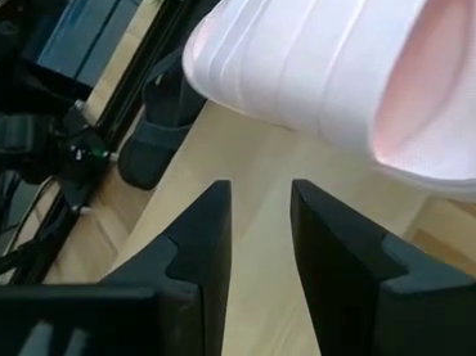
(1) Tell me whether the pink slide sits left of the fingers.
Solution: no
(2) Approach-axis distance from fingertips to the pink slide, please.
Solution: Looks like 3.0 inches.
